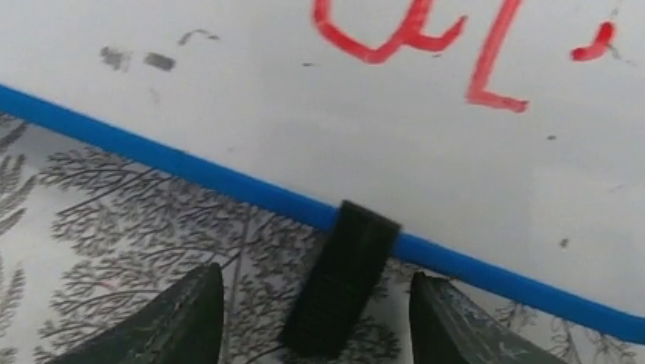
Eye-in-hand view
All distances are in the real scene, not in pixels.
- the spot at pixel x=439, y=341 to the spot at pixel x=161, y=14 dist: 8cm
- z offset the spot at pixel x=485, y=299 from the spot at pixel x=439, y=341: 5cm
- depth at the spot at pixel x=165, y=39: 14cm
- range to the spot at pixel x=567, y=3: 13cm
- point-to-point distance the spot at pixel x=165, y=39–the spot at pixel x=567, y=3: 8cm
